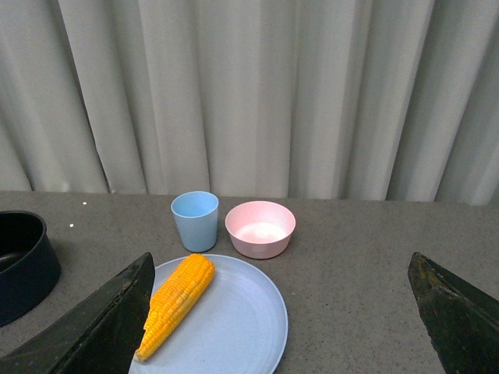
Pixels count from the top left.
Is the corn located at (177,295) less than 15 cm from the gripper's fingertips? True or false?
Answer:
false
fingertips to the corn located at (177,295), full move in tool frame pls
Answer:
left: 9.8 cm, then down: 23.5 cm, then forward: 19.1 cm
